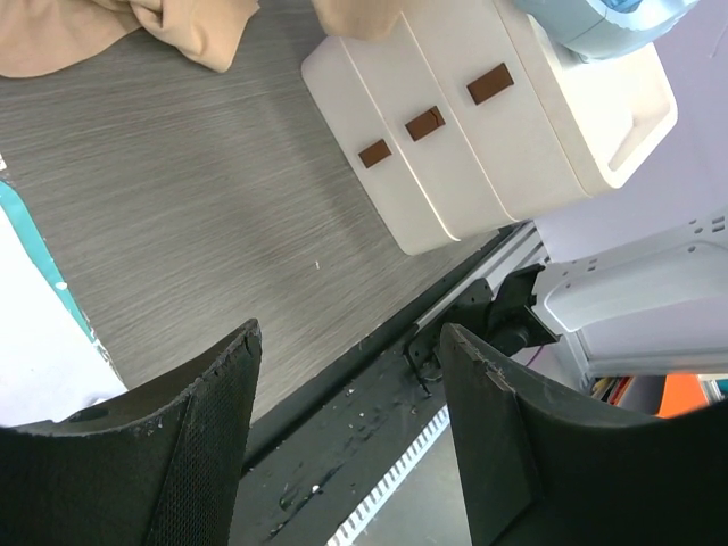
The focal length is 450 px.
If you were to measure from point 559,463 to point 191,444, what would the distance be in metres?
0.07

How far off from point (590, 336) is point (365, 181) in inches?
21.31

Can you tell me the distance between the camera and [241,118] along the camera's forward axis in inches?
17.79

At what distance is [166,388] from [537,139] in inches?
15.32

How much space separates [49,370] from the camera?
1.003 feet

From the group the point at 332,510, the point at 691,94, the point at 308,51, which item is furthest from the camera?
the point at 691,94

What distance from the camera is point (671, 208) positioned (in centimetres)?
65.6

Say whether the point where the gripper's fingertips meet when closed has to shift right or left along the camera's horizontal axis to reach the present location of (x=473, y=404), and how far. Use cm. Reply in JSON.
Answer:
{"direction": "right", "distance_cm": 3.0}

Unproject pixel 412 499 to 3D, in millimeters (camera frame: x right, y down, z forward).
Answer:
(53, 250, 495)

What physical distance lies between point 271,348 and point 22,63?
11.70 inches

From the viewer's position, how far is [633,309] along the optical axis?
0.40 m

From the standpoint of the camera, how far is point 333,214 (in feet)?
1.66

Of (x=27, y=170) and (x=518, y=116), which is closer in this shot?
(x=27, y=170)

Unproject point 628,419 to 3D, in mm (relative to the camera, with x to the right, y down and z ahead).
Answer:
(37, 20, 62)

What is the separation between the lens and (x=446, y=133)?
0.44 metres

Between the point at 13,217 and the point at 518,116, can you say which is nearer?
the point at 13,217

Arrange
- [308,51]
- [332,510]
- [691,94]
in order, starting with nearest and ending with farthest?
[332,510], [308,51], [691,94]

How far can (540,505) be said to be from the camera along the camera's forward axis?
0.07 m

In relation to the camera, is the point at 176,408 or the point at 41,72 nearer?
the point at 176,408

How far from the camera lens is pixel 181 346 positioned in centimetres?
37.1

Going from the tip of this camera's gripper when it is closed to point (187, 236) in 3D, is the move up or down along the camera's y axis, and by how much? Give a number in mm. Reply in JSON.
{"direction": "up", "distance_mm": 53}

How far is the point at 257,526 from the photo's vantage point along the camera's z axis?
0.38 m

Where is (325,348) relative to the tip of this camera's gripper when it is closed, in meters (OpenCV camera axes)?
(-0.037, 0.058, 0.314)

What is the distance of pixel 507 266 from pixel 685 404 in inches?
16.77

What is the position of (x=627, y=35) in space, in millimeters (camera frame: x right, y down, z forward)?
(201, -184, 338)

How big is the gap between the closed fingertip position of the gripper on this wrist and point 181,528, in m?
0.08

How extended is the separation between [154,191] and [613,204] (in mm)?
662
